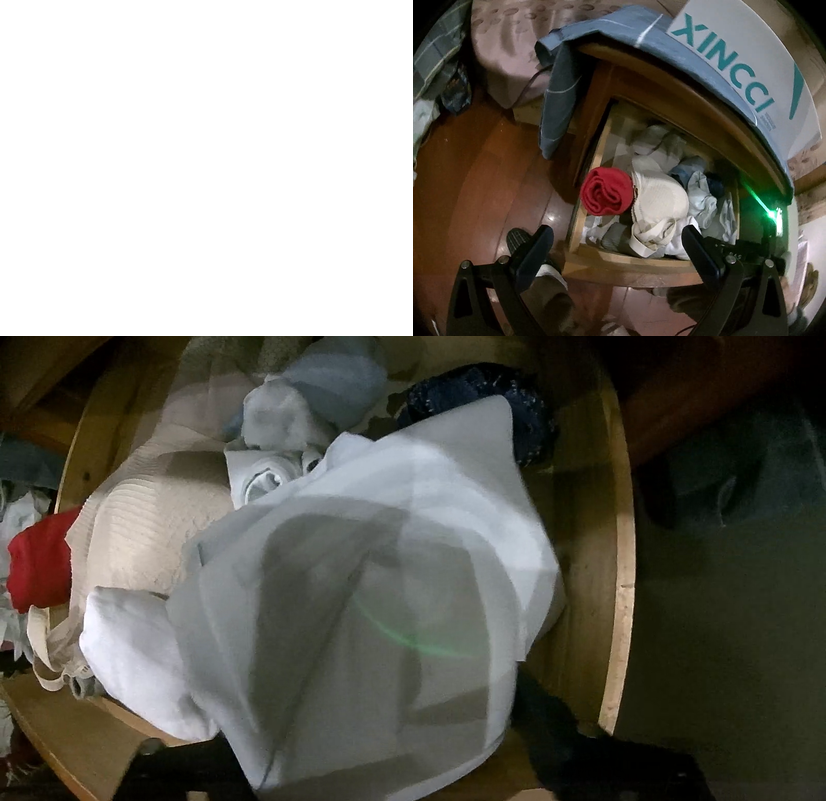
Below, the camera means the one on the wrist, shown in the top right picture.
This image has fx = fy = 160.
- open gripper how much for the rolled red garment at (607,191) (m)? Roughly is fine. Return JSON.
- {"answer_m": 0.06}
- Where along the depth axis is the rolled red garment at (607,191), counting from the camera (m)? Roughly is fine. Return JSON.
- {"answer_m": 0.16}
